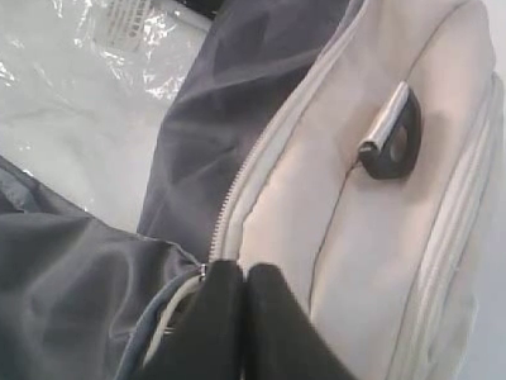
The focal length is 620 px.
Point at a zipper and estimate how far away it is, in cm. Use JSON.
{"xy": [469, 177], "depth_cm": 26.2}
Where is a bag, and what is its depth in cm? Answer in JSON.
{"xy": [124, 79], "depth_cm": 46.0}
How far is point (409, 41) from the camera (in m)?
0.30
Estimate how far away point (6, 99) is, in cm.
44.5
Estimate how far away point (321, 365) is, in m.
0.08
